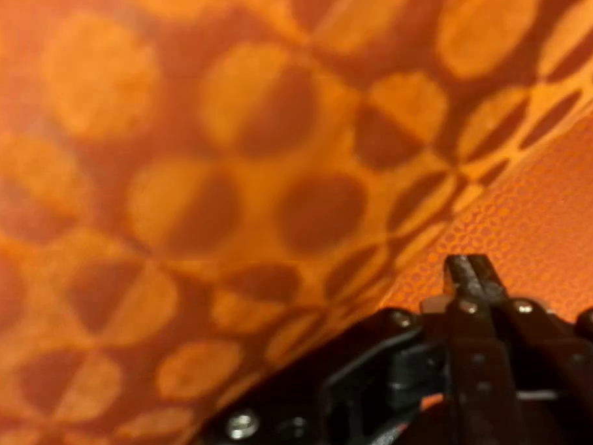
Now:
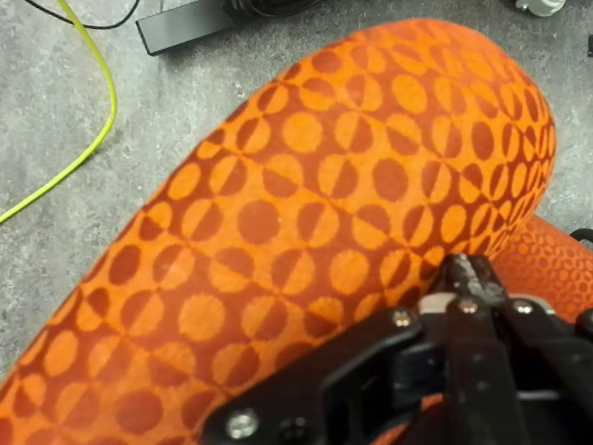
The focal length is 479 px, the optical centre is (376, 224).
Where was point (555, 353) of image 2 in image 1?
on the gripper
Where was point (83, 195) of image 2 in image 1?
out of view
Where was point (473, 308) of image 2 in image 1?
on the gripper
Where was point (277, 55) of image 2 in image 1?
out of view
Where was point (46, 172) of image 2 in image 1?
out of view
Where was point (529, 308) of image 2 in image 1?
on the gripper
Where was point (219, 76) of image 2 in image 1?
out of view
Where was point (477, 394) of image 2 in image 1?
on the gripper
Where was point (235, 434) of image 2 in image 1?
on the gripper
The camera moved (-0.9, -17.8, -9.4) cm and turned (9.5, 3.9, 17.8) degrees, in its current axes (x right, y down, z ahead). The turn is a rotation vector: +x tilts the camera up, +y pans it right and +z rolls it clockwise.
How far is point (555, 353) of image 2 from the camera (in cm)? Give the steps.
In image 1: it moves with the camera, so can't triangulate
Estimated depth ≈ 10.0 cm
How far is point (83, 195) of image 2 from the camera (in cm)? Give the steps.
In image 1: out of view, so can't triangulate
Estimated depth ≈ 101.9 cm
